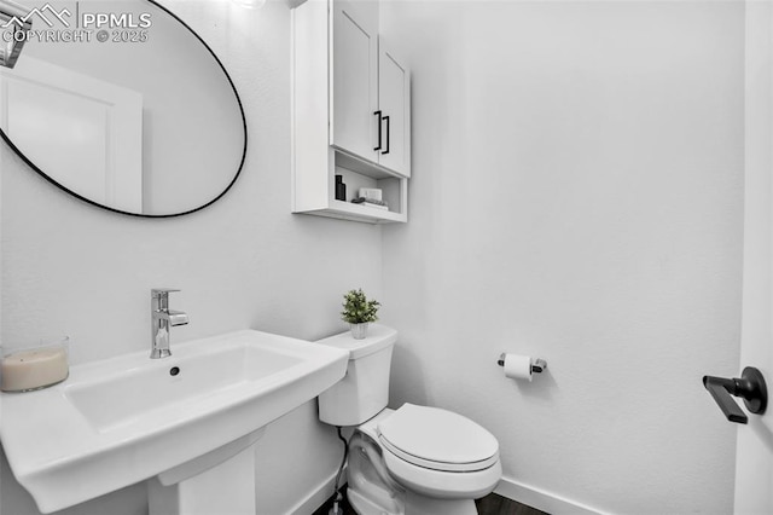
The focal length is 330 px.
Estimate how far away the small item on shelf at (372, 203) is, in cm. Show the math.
Opposite edges: (351, 200), (388, 207)
True size ≈ 17.8 cm
Size in pixels = sqrt((388 - 351)^2 + (207 - 200)^2) = 38 px
Distance from the camera = focal length * true size / size in pixels = 330 * 17.8 / 38 = 154.6 cm
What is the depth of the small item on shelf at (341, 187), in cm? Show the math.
Opposite edges: (340, 174), (340, 201)
True size ≈ 11.1 cm
Size in pixels = 201 - 174 = 27 px
Distance from the camera = focal length * true size / size in pixels = 330 * 11.1 / 27 = 135.7 cm
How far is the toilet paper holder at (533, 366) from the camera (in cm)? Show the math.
Opposite edges: (497, 359), (547, 367)
True size ≈ 21.5 cm
Size in pixels = sqrt((547 - 497)^2 + (367 - 359)^2) = 51 px
Distance from the camera = focal length * true size / size in pixels = 330 * 21.5 / 51 = 139.1 cm
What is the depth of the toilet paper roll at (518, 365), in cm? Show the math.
Opposite edges: (503, 368), (532, 368)
True size ≈ 12.3 cm
Size in pixels = 532 - 503 = 29 px
Distance from the camera = focal length * true size / size in pixels = 330 * 12.3 / 29 = 140.0 cm
